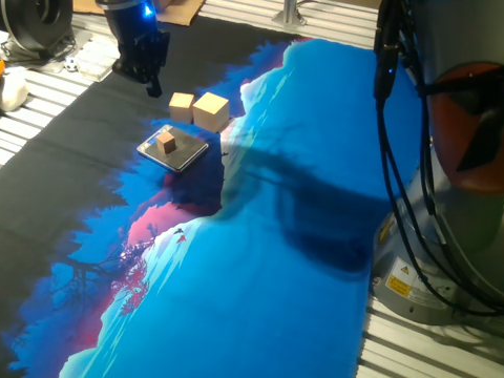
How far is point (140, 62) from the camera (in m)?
0.776
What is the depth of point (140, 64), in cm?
79.2
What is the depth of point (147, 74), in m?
0.796
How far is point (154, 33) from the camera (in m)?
0.785
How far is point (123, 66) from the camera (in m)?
0.746
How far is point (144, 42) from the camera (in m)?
0.769
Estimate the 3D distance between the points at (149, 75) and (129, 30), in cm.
9.2
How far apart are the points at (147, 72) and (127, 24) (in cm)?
9.6
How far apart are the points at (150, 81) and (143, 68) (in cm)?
3.1
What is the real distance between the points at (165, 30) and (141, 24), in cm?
9.5
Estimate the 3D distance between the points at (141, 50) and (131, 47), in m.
0.017
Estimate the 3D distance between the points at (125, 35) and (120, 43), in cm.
2.1
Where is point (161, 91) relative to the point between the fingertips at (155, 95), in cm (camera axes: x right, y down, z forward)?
1.0, -0.4, -0.6
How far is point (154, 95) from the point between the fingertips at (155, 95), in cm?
1.3
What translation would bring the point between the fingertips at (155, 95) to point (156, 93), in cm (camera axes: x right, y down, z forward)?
0.4, 0.1, -1.5
